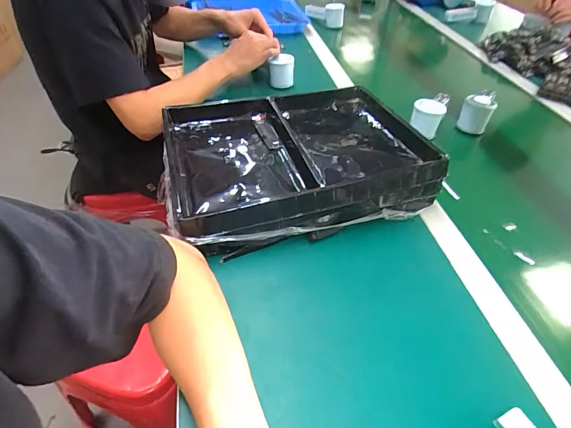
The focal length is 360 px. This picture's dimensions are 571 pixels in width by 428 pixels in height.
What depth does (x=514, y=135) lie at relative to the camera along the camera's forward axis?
4.906 ft

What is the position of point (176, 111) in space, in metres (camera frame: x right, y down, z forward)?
(-0.182, -0.171, 0.601)

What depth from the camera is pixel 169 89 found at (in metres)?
0.662

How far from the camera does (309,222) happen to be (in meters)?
0.472

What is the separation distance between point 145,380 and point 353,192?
49.1cm

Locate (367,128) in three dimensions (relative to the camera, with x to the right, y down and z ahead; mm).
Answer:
(146, -153, 641)

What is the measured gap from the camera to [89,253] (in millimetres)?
276

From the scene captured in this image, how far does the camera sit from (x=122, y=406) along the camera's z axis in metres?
0.647

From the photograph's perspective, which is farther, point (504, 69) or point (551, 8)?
point (551, 8)

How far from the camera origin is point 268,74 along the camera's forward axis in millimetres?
825

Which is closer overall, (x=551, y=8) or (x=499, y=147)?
(x=551, y=8)

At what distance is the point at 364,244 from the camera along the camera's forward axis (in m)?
0.489

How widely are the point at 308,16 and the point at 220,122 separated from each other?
2.547ft

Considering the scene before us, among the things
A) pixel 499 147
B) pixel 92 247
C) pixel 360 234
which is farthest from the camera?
pixel 499 147

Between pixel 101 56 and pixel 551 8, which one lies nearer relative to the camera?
pixel 101 56

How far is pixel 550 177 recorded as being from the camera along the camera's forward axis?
1.522 meters

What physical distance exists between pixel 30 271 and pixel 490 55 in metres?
1.170

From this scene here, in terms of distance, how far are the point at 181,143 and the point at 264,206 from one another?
23.4cm

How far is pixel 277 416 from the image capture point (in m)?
0.337

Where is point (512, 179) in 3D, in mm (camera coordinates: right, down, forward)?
(1013, -154, 1609)

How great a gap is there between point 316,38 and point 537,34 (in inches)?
23.65

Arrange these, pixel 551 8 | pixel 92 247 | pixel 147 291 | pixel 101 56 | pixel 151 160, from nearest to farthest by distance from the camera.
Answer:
1. pixel 92 247
2. pixel 147 291
3. pixel 101 56
4. pixel 151 160
5. pixel 551 8

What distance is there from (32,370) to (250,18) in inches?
30.63
